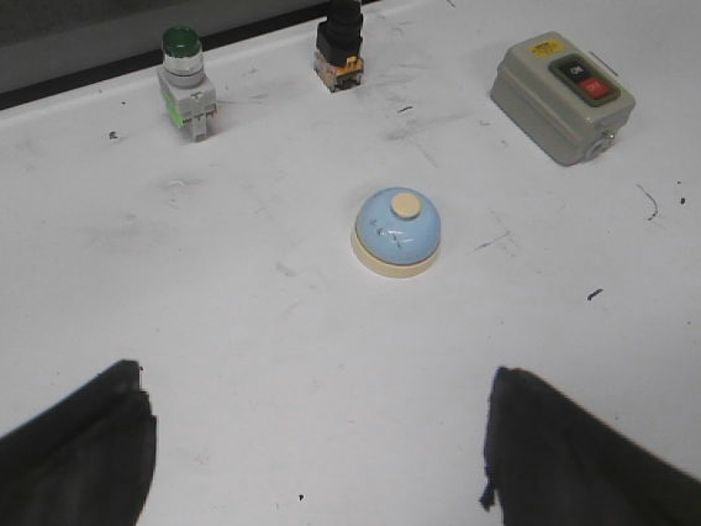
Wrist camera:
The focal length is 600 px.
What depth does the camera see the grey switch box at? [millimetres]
Maybe 463 mm.
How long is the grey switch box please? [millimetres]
Roughly 111 mm.
